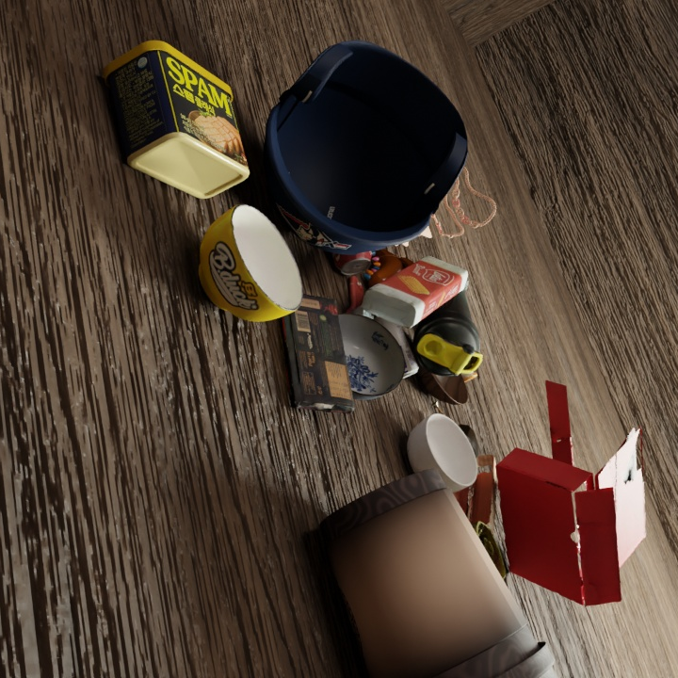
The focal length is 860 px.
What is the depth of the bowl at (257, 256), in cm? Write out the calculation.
Opposite edges: (250, 206), (250, 321)
True span parallel to the image plane: about 11.5 cm
Span in the image = 321 - 206 = 115 px
Distance = focal length * true span / span in the image = 860 * 11.5 / 115 = 86.0 cm
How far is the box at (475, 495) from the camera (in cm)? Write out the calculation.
Opposite edges: (482, 455), (474, 525)
True span parallel to the image plane: about 10.1 cm
Span in the image = sqrt((482 - 474)^2 + (525 - 455)^2) = 70 px
Distance = focal length * true span / span in the image = 860 * 10.1 / 70 = 124.1 cm
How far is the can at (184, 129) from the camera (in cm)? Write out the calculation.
Opposite edges: (156, 40), (195, 197)
True span parallel to the image plane: about 16.2 cm
Span in the image = sqrt((195 - 156)^2 + (197 - 40)^2) = 162 px
Distance = focal length * true span / span in the image = 860 * 16.2 / 162 = 86.0 cm
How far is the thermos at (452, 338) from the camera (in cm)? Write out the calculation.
Opposite edges: (459, 292), (459, 376)
True span parallel to the image plane: about 12.5 cm
Span in the image = 376 - 292 = 84 px
Distance = focal length * true span / span in the image = 860 * 12.5 / 84 = 128.0 cm
